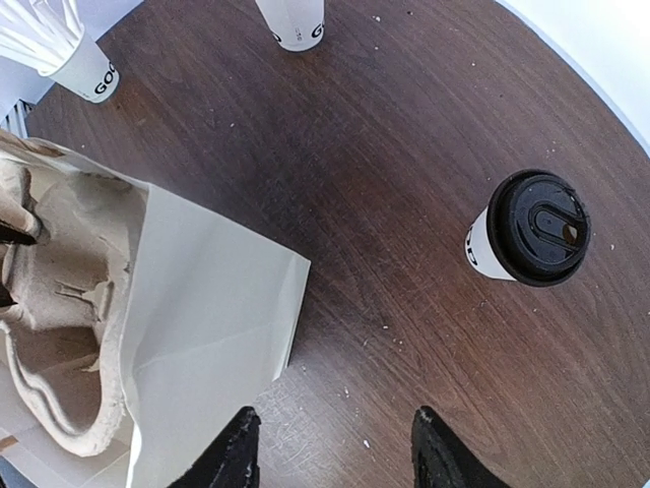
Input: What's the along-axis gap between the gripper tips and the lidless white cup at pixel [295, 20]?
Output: 33.4 cm
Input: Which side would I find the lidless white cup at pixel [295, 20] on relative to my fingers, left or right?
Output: left
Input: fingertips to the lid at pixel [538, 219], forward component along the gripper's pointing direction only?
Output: 14.0 cm
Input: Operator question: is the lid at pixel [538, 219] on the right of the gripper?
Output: yes
